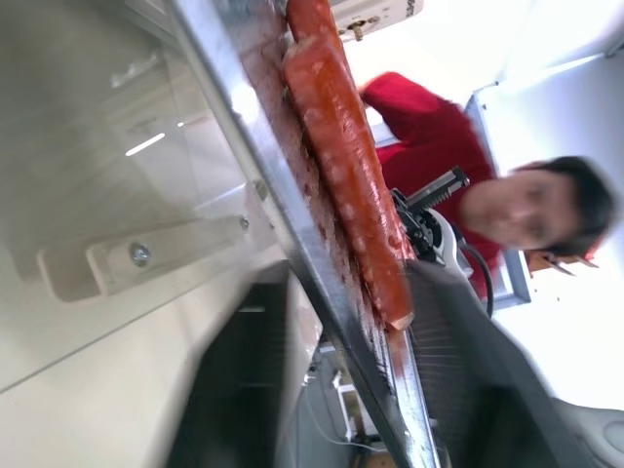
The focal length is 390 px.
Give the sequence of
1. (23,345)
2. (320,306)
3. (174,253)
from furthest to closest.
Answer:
(174,253) > (23,345) > (320,306)

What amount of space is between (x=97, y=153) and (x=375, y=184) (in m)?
0.15

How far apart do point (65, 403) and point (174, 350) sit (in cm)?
7.0

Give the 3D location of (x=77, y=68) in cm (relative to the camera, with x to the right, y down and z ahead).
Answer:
(-11.7, -8.4, 18.9)

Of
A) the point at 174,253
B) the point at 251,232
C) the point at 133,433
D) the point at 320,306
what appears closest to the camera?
the point at 320,306

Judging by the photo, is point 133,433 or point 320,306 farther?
point 133,433

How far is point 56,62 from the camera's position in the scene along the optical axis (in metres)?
0.18

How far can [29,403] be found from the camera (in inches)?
5.11

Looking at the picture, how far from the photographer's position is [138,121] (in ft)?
0.75

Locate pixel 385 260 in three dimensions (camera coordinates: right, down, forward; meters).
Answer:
(0.022, 0.008, 0.117)

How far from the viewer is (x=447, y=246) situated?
26.2cm

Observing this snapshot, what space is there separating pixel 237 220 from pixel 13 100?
0.20m

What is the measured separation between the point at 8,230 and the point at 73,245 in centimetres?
2.7

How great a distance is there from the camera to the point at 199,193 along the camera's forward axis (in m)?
0.28

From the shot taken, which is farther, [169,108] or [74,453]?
[169,108]

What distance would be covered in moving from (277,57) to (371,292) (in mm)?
73

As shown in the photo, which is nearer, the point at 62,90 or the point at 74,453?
the point at 74,453

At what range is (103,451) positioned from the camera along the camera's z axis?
0.498 feet

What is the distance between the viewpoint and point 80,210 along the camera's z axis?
17.0 cm

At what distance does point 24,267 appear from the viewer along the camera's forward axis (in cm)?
13.9

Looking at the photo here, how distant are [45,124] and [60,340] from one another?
0.09 meters

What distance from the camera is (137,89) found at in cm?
23.5

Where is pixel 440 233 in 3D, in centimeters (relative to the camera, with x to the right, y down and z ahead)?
(8.8, -0.2, 26.5)
